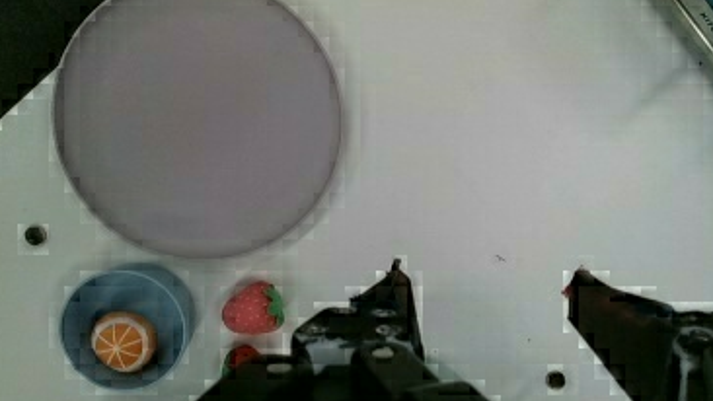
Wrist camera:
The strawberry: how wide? Looks like 53 mm.
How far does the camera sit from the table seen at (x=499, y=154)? Around 543 mm.
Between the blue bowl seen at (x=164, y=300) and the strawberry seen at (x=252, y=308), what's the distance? 79 mm
